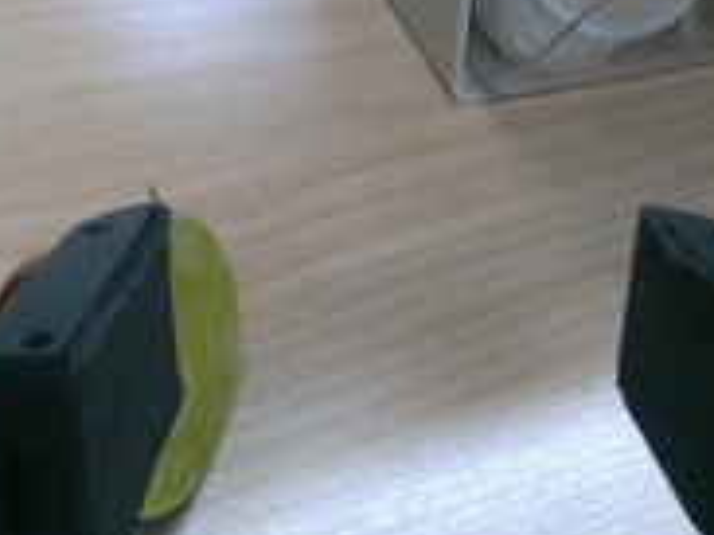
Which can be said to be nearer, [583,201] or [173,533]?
[173,533]

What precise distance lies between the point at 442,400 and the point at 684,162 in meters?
0.109

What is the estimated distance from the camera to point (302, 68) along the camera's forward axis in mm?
246

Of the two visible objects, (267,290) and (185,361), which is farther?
(267,290)

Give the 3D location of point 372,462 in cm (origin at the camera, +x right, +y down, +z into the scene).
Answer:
(0.3, 4.0, 17.2)

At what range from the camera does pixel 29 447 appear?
7.7 centimetres

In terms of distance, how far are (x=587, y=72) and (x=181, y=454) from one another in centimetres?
16.0

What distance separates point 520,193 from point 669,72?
0.078 m

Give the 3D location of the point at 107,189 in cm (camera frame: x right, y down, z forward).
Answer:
(-6.2, -1.9, 20.9)

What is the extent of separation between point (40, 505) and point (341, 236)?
135 mm

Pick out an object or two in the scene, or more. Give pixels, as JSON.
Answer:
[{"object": "green-lidded capsule", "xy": [193, 369]}]

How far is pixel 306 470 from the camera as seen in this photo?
16.9cm

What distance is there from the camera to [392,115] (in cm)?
23.8

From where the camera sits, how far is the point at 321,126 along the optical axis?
23.2 centimetres

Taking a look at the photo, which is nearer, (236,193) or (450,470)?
(450,470)

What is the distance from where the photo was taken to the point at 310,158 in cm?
22.4

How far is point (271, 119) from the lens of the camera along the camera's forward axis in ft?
0.759

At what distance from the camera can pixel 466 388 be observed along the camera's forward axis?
185 millimetres
